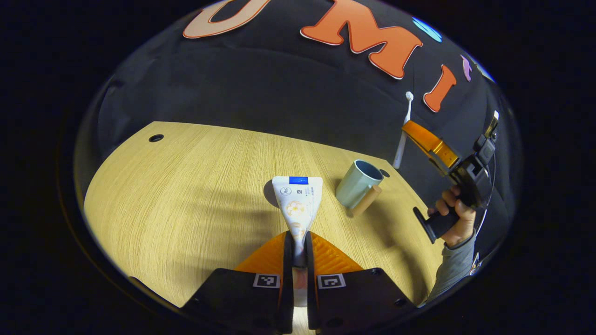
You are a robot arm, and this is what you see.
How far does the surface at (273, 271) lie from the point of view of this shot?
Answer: I'd estimate 0.069m.
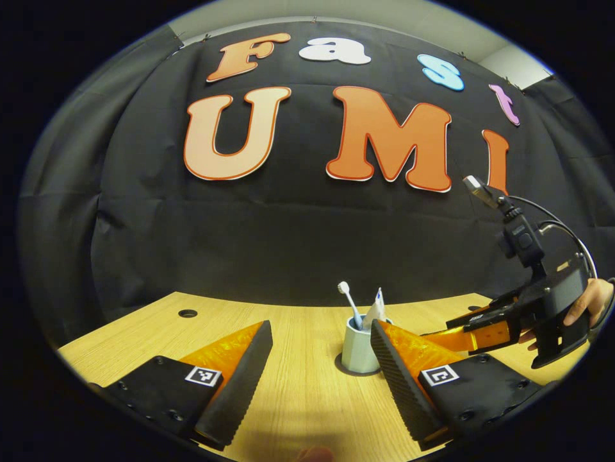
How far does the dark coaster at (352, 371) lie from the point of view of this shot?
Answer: I'd estimate 0.286m.
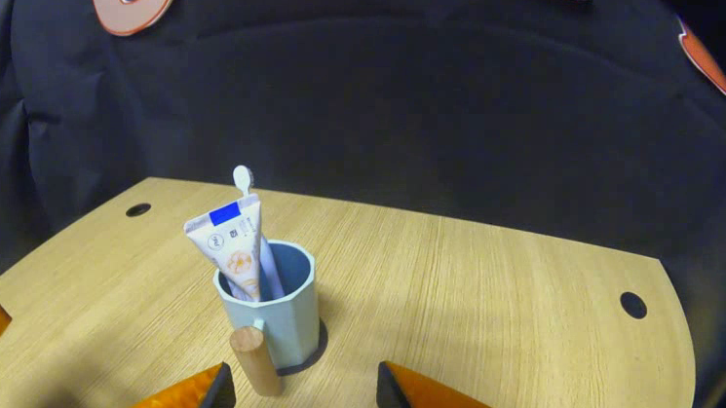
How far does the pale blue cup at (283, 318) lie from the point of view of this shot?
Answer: I'd estimate 0.186m.
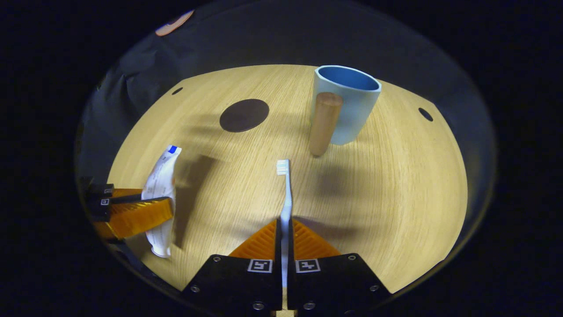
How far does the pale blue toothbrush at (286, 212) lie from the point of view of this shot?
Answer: I'd estimate 0.153m.
